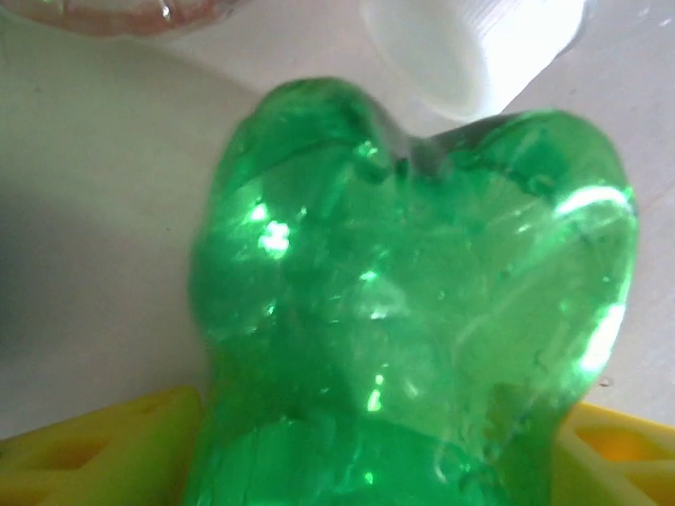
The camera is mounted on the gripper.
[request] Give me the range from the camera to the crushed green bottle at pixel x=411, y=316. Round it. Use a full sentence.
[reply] From where the picture was taken, the crushed green bottle at pixel x=411, y=316 is about 7 cm away.
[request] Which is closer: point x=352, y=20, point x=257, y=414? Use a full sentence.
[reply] The nearer to the camera, of point x=352, y=20 and point x=257, y=414, is point x=257, y=414.
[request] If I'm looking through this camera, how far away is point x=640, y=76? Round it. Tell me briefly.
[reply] The distance from the camera to point x=640, y=76 is 10 cm.
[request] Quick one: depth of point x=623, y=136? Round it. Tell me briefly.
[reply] The distance from the camera to point x=623, y=136 is 10 cm.
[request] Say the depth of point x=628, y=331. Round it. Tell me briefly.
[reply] Point x=628, y=331 is at a depth of 11 cm.
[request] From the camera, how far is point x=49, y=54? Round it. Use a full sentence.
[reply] The estimated depth of point x=49, y=54 from the camera is 9 cm.
